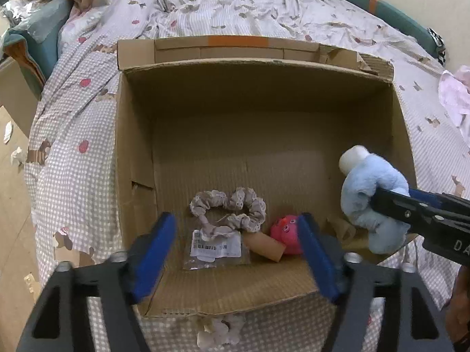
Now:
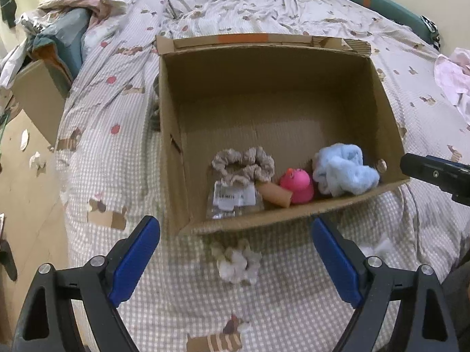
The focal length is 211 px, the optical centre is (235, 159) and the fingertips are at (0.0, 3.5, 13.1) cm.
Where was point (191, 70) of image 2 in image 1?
[168, 86]
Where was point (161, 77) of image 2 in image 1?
[123, 101]
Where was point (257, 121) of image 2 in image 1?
[248, 151]
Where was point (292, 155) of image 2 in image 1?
[288, 196]
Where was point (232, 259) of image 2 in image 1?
[212, 328]
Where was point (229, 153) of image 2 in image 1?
[212, 196]
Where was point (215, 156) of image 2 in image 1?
[194, 197]
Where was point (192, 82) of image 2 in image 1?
[167, 101]
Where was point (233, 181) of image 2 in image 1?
[215, 236]
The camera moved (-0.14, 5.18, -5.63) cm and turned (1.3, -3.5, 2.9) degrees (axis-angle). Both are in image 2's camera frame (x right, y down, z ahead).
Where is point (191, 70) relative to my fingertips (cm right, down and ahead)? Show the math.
In image 1: (168, 86)
Lens distortion: too large to triangulate
Estimated depth ≈ 23.5 cm
Right of the camera ≈ -5.3 cm
Down from the camera ≈ -10.7 cm
Offset = (right, down, depth) - fingertips = (-5.3, -10.7, 23.5) - (0.0, 3.5, 13.1) = (-5.3, -14.2, 10.4) cm
Would closing now pinch that exact spot? no
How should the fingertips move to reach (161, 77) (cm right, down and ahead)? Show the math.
In image 1: (123, 101)
Lens distortion: too large to triangulate
Estimated depth ≈ 19.2 cm
Right of the camera ≈ -7.5 cm
Down from the camera ≈ -8.2 cm
Offset = (right, down, depth) - fingertips = (-7.5, -8.2, 19.2) - (0.0, 3.5, 13.1) = (-7.5, -11.7, 6.1) cm
Would closing now pinch that exact spot? no
